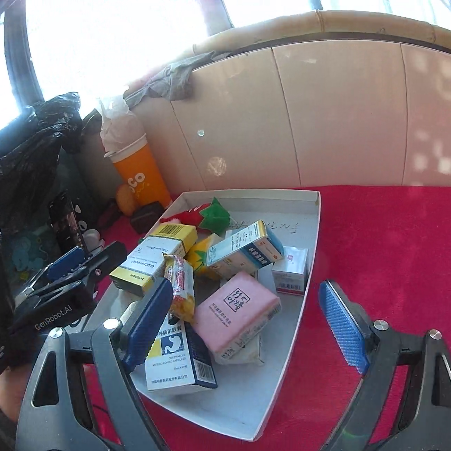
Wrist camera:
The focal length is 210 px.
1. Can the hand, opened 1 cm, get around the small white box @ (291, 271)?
no
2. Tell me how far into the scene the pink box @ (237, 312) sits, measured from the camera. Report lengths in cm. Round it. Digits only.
17
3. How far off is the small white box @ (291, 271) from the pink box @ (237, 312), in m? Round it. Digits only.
0.06
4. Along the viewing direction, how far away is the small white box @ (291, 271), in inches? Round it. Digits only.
8
